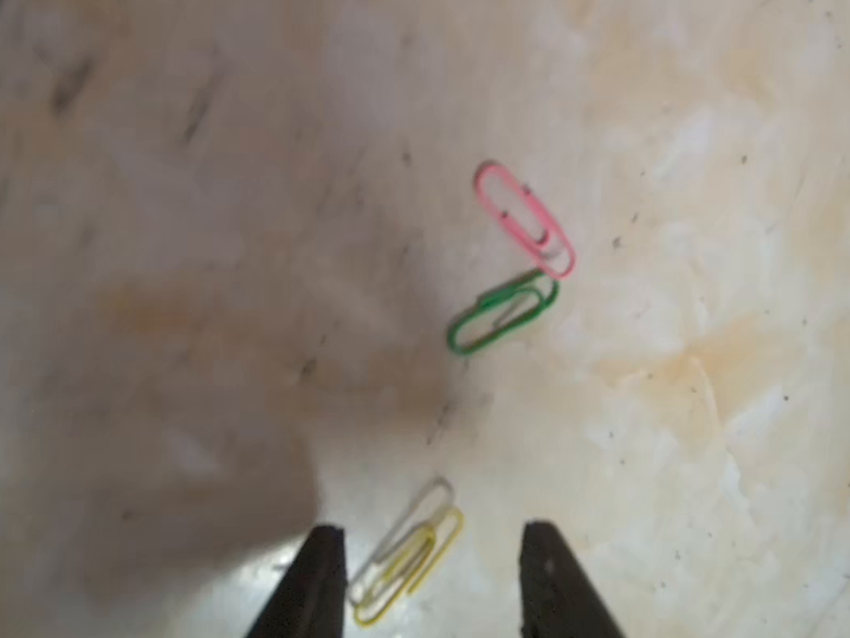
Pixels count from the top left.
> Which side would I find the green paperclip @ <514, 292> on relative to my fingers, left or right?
My answer: right.
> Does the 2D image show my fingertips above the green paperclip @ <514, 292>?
No.
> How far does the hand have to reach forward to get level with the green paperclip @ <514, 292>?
Something like 36 millimetres.
